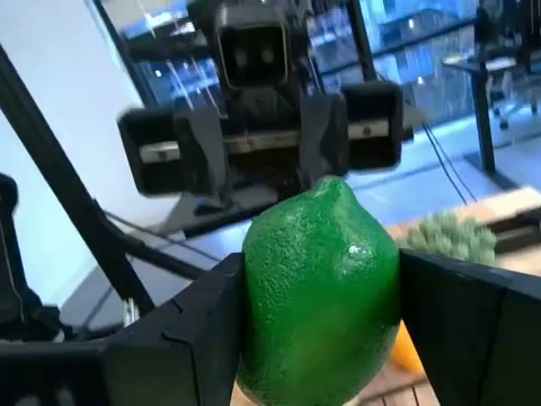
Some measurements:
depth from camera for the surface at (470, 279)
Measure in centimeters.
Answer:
~7.0 cm
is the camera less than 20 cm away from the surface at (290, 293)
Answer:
yes
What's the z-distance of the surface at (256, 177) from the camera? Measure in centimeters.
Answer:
~24.8 cm
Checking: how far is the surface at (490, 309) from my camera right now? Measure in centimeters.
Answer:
~6.3 cm
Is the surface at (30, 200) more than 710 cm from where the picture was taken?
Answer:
no
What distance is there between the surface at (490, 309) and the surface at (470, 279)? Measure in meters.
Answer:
~0.008 m
